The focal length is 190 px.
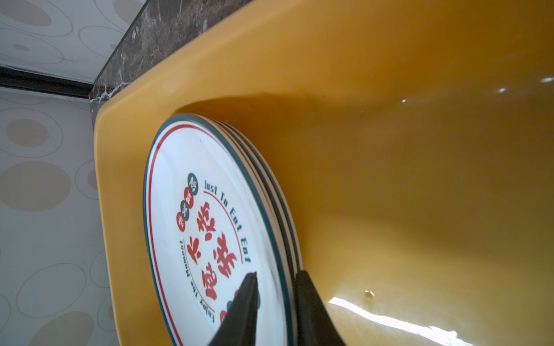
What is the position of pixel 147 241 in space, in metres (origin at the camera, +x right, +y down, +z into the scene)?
(-0.138, 0.070, 0.205)

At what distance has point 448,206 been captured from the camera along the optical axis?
89 mm

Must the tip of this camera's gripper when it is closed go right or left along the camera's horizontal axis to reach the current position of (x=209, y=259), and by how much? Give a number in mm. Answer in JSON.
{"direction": "left", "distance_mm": 53}

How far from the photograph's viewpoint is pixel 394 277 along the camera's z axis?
0.346 feet

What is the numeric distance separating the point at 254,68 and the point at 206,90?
0.043 m

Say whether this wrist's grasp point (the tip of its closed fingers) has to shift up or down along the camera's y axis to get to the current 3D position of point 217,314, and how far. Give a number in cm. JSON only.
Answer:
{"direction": "down", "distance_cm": 6.1}

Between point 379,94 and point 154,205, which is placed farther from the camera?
point 154,205

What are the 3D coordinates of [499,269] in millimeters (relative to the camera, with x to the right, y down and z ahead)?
(94, 39, 81)

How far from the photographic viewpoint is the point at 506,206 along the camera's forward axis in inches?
3.09

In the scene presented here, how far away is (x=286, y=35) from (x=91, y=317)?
743 mm

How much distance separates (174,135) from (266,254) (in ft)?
0.367

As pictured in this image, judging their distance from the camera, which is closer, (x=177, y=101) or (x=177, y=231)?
(x=177, y=101)

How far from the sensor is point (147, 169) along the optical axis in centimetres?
18.1

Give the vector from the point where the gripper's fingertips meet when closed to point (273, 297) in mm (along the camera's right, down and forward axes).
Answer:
(0, 5, -4)

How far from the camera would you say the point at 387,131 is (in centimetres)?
10.0

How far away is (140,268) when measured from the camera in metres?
0.222

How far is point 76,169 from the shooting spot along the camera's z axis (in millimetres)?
488

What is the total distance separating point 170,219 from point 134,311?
122mm

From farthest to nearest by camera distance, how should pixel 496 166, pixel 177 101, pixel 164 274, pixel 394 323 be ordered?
pixel 164 274 → pixel 177 101 → pixel 394 323 → pixel 496 166

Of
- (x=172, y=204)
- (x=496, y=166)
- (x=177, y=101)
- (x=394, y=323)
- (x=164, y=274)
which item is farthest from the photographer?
(x=164, y=274)

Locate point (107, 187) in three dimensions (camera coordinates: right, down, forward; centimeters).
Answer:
(-17.4, 1.6, 19.8)

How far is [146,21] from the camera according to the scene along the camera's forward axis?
0.255 metres

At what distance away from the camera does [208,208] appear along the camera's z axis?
0.473 ft

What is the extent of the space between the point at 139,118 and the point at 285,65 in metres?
0.152

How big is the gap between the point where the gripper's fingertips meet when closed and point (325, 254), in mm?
48

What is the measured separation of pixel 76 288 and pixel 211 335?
0.545 metres

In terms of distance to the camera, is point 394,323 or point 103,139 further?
point 103,139
